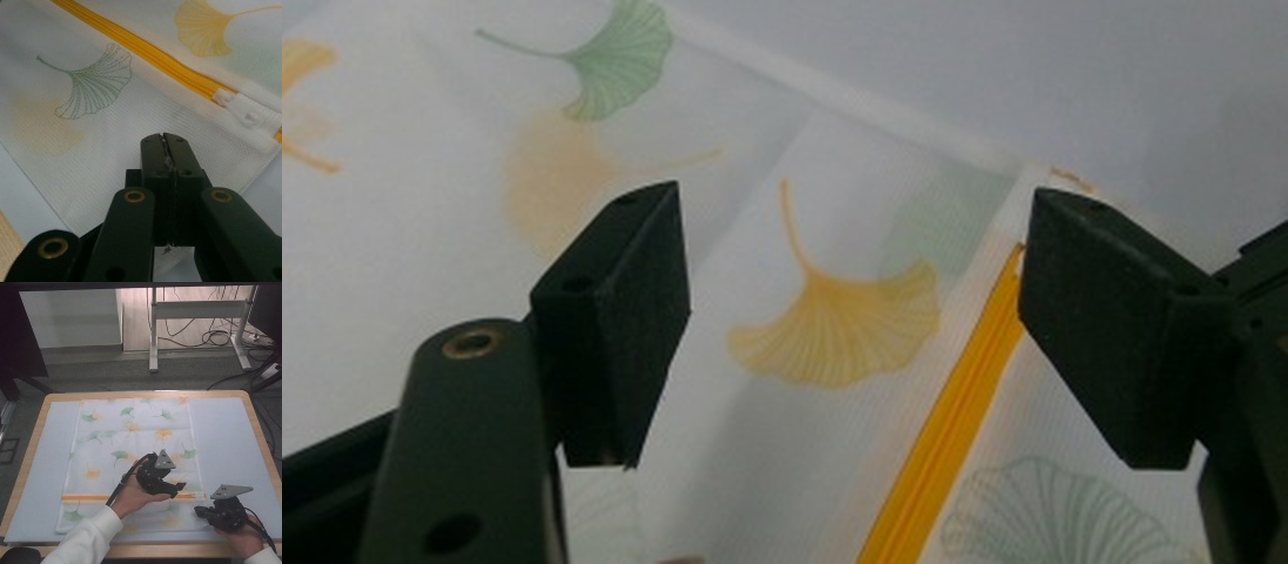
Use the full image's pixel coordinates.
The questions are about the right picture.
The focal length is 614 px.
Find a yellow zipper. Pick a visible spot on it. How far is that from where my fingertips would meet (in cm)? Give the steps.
Where the fingertips would meet: at (869, 256), depth: about 11.2 cm
Yellow zipper: at (937, 449), depth: about 14.2 cm
Ahead = object depth - fingertip depth = 14.2 - 11.2 = 3.0 cm
Right of the fingertips: about 1.9 cm
Down from the fingertips: about 4.6 cm
Total distance = sqrt(ahead^2 + right^2 + down^2) = sqrt(3.0^2 + 1.9^2 + 4.6^2) = 5.8 cm
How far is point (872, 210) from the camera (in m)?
0.173
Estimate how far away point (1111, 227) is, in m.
0.092
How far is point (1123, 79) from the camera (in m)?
0.202
